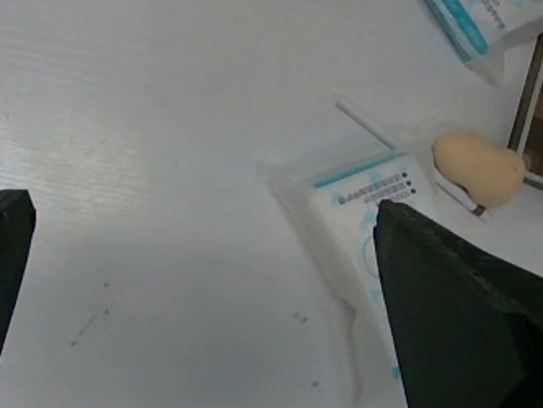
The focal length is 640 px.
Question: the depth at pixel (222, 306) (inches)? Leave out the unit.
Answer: 15.2

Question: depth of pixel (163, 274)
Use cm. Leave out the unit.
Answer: 37.6

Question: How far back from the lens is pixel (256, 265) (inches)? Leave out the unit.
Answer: 15.4

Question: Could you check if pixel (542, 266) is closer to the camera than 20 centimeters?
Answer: Nope

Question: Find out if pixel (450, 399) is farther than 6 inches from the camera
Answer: Nope

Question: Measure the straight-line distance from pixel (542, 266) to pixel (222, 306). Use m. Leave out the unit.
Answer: 0.217

